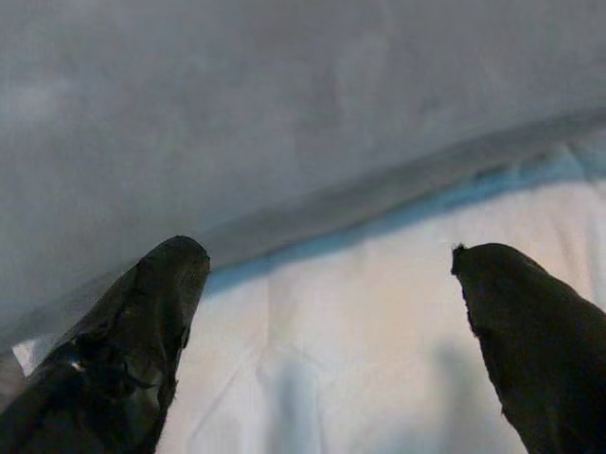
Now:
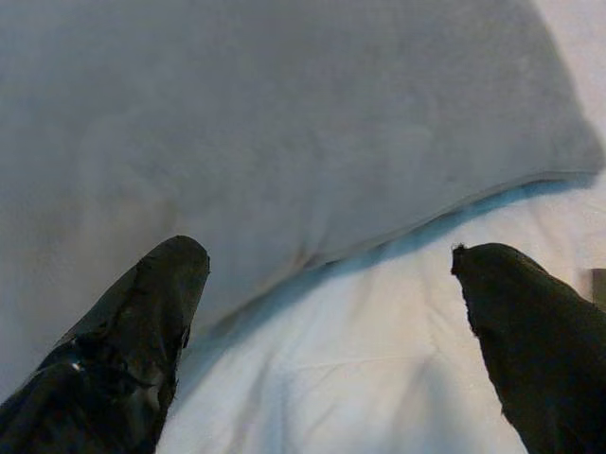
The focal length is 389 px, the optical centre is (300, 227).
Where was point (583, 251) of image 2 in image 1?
out of view
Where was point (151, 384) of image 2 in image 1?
on the gripper
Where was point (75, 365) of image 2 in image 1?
on the gripper
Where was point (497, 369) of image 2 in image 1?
on the gripper
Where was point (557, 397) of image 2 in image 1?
on the gripper
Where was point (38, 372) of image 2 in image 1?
on the gripper
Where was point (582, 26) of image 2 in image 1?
out of view
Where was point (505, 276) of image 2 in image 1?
on the gripper
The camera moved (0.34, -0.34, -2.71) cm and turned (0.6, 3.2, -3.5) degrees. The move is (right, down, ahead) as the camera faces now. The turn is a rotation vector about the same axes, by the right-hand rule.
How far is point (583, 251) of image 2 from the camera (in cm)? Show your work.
Same point in image 1: out of view, so can't triangulate
Depth by eye ≈ 23.8 cm
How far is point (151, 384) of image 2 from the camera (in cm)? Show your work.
Same point in image 1: it moves with the camera, so can't triangulate
Depth by eye ≈ 6.7 cm
